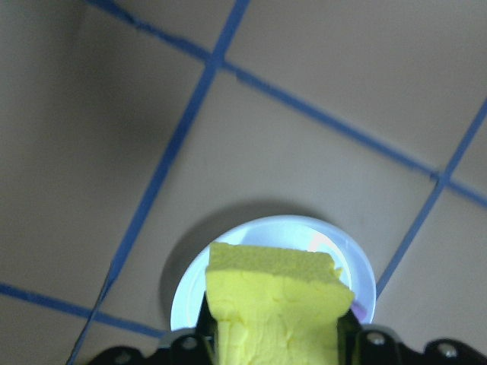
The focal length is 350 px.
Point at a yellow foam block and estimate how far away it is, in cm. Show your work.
Pixel: (278, 300)
Opposite edges: (208, 303), (350, 303)
Span in the image = 350 - 208 = 142 px
Physical span ≈ 5.5 cm
Distance from the camera = focal length · physical span / span in the image = 350 · 5.5 / 142 = 13.6 cm
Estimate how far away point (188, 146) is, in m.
0.286
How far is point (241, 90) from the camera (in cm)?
28.4
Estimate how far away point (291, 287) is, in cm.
13.7
